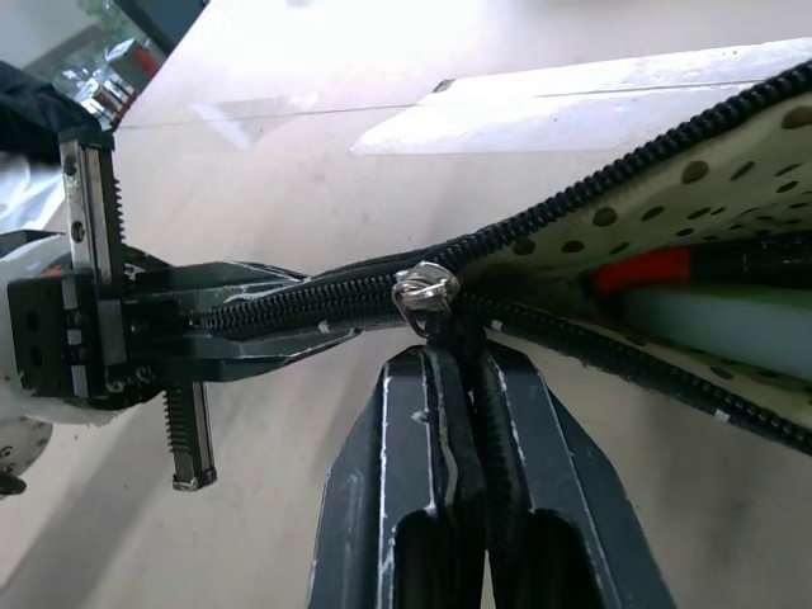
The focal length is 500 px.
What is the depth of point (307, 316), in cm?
9.9
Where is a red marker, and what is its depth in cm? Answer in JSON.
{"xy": [642, 272], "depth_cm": 11.0}
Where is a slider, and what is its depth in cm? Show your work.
Position in the image: (424, 289)
Opposite edges: (402, 313), (447, 271)
Size in pixels = sqrt((447 - 402)^2 + (313 - 271)^2) = 62 px
True size ≈ 1.1 cm
Depth = focal length * true size / size in pixels = 500 * 1.1 / 62 = 8.9 cm
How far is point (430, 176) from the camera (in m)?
0.254
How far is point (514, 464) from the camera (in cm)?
6.2
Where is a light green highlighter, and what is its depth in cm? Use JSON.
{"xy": [722, 319], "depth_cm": 10.4}
